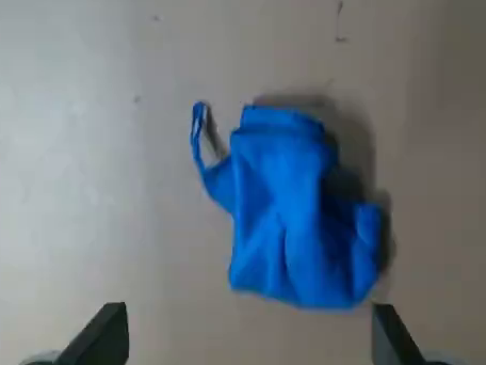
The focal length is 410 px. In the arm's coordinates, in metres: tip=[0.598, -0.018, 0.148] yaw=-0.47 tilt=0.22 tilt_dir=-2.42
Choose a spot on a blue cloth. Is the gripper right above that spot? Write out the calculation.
Blue cloth: pixel (306, 241)
Going straight down, the gripper lands at: (277, 191)
Offset right in the picture ~ 0.019 m
Offset up in the picture ~ -0.032 m
Picture right, in the arm's axes = (cos(yaw), sin(yaw)) = (cos(-0.47), sin(-0.47)) = (0.892, -0.453)
Picture up, in the arm's axes = (-sin(yaw), cos(yaw)) = (0.453, 0.892)
Move = offset right * picture right + offset up * picture up = 0.019 * (0.892, -0.453) + (-0.032) * (0.453, 0.892) = (0.002, -0.037) m
Goal = tip + move = (0.598, -0.018) + (0.002, -0.037) = (0.600, -0.055) m
Length of the move = sqrt(0.002**2 + (-0.037)**2) = 0.037 m
Lined up (within 0.02 m)? 0.037 >= 0.02, so no
